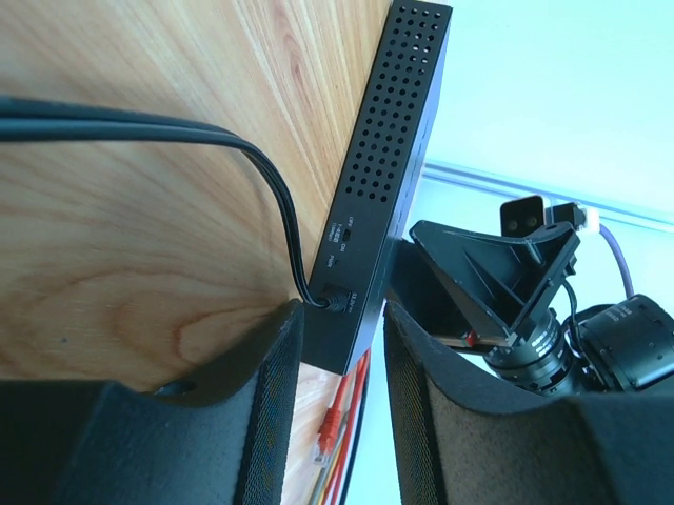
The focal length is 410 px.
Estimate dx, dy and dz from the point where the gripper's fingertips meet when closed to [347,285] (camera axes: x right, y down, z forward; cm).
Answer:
(0.2, -0.8, 1.7)

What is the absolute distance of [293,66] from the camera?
0.324 feet

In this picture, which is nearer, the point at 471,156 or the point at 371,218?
the point at 371,218

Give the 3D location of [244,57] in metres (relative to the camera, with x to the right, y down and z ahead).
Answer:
(-0.019, -0.037, 0.077)

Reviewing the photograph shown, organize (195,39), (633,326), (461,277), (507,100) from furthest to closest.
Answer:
(507,100), (633,326), (461,277), (195,39)

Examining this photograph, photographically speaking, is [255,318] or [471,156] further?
[471,156]

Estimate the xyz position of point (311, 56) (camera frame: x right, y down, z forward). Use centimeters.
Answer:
(-0.9, -5.3, 10.8)

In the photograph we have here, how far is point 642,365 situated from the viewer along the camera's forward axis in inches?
10.63

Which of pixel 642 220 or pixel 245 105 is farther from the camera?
pixel 642 220

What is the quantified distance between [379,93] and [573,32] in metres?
0.411

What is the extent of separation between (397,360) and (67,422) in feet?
0.294

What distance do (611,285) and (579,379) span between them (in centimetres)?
52.9

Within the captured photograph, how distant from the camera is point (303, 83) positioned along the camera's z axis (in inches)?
4.27

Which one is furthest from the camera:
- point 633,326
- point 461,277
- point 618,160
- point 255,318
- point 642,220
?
point 642,220

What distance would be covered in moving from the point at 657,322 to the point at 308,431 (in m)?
0.249

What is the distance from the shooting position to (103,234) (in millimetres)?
55

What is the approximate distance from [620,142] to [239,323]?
0.653m

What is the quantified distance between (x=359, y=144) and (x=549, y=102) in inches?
19.47

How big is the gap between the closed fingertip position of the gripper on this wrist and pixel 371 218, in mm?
42

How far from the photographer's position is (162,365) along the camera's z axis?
79mm

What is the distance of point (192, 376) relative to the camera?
8.3 cm

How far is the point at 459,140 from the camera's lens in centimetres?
69.8

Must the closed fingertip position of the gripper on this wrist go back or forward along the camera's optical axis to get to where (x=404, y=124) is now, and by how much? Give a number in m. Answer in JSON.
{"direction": "forward", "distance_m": 0.020}

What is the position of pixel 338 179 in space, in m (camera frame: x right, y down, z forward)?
(-0.002, -0.032, 0.171)

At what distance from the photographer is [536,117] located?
1.923ft

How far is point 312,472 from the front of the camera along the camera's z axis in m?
0.365

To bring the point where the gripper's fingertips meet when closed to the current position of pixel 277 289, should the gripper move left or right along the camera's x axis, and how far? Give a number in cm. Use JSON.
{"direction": "left", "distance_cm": 2.1}
